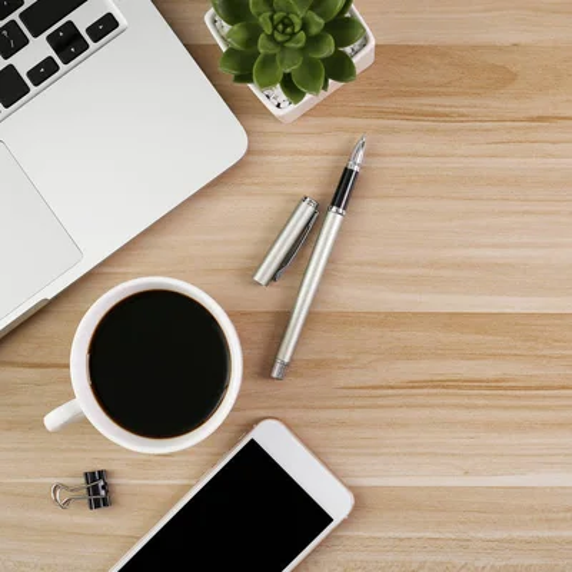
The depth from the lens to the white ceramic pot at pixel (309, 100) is 23.5 in.
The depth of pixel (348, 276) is 23.9 in.
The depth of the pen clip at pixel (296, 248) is 23.7 in.
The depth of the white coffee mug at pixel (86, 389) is 21.5 in.
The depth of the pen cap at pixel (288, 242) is 23.5 in.
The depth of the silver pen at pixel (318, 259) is 23.5 in.
